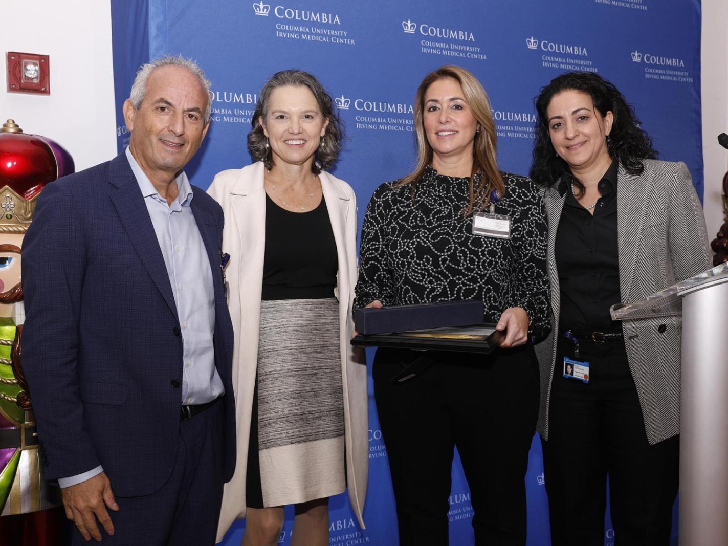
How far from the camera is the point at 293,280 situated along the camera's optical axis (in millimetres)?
2304

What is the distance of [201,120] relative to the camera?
1.96 meters

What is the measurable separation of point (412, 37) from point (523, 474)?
2.10 metres

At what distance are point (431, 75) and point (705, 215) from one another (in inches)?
101

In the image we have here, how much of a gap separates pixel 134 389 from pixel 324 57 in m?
1.87

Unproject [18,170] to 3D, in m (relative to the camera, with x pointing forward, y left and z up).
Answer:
(2.09, 1.11, 0.33)

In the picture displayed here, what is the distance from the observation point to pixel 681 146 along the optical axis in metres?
3.88

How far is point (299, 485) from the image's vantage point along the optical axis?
2.31 metres

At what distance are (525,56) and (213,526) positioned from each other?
110 inches

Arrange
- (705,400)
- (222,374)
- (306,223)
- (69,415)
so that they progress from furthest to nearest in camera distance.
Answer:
1. (306,223)
2. (222,374)
3. (69,415)
4. (705,400)

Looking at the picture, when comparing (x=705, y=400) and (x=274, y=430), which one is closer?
(x=705, y=400)

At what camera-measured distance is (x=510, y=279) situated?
2.33 meters

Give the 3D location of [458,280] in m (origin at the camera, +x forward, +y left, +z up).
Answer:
(2.22, -0.32, -0.03)

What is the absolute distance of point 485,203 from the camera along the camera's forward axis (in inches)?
90.4

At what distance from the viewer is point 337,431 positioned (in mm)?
2411

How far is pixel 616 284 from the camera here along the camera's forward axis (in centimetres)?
237

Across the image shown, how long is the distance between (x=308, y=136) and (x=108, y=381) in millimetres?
1133

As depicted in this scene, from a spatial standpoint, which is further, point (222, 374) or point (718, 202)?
point (718, 202)

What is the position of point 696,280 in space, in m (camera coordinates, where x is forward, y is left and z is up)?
(1.35, -0.70, -0.02)

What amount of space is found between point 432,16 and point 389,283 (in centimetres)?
160

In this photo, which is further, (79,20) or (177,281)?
(79,20)

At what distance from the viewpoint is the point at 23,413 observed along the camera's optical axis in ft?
6.82

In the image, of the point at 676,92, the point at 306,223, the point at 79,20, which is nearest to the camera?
the point at 306,223
